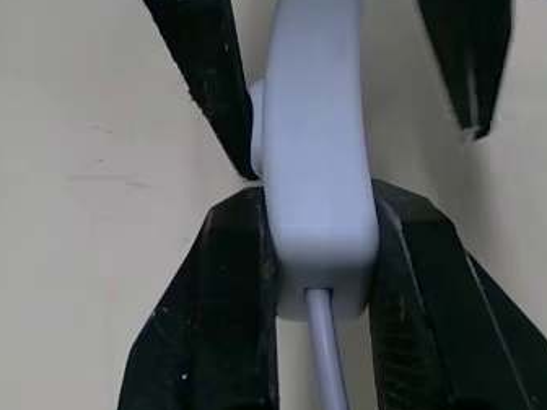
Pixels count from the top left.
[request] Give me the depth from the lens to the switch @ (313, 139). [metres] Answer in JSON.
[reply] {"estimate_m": 0.085}
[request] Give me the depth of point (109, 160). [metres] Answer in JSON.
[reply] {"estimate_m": 0.185}
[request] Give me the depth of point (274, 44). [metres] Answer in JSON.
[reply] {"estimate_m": 0.093}
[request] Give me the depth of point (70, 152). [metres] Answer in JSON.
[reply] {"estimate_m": 0.186}
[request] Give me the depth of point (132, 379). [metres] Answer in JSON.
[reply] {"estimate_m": 0.064}
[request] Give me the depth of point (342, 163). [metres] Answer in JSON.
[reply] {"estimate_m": 0.082}
